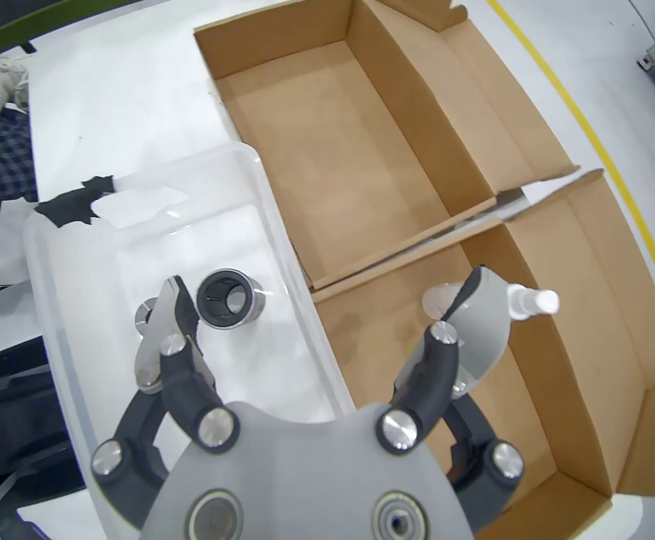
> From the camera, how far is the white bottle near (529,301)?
0.157 meters.
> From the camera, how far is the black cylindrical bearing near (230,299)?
0.266 meters.
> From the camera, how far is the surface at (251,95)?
0.323 meters.
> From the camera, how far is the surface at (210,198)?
0.259 meters.
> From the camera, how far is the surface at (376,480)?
0.049 meters.
